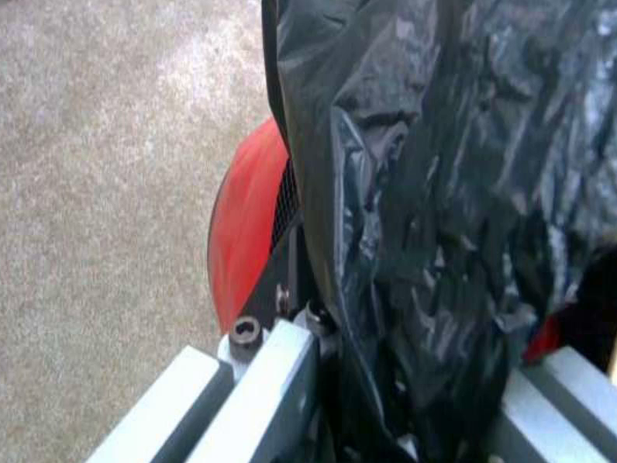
Report the depth value at the crinkled black liner at (475, 131).
=> 6.7 cm
Tell me the depth offset from the spot at pixel (570, 84) to the spot at pixel (153, 22).
=> 53.1 cm
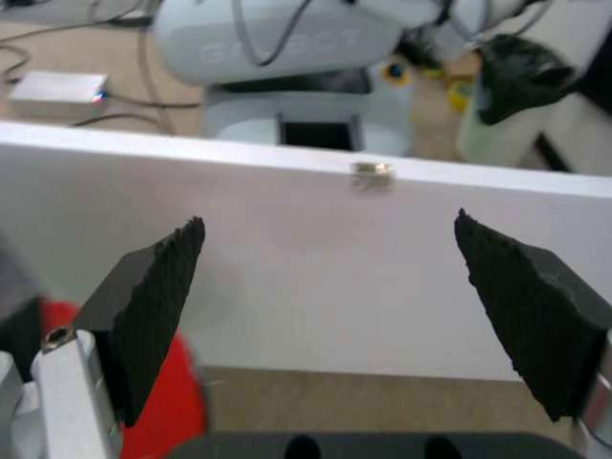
Report the depth value at the white board at (306, 268).
=> 45.7 cm
Tell me the depth offset from the spot at pixel (69, 141) to the spot at pixel (423, 386).
=> 34.6 cm
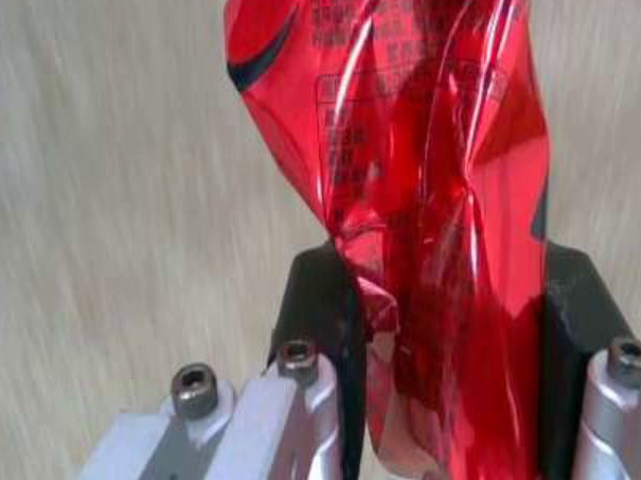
Report the depth value at the spot at pixel (591, 31).
=> 27.1 cm
Tell me the depth offset from the spot at pixel (533, 314) to the spot at pixel (269, 213).
=> 19.0 cm
